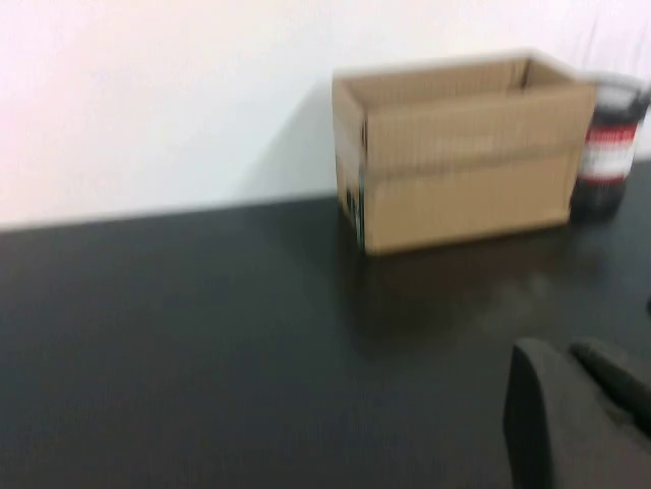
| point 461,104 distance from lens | 19.1 inches |
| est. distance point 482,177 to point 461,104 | 2.8 inches |
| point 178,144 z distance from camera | 23.3 inches |
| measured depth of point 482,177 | 20.8 inches |
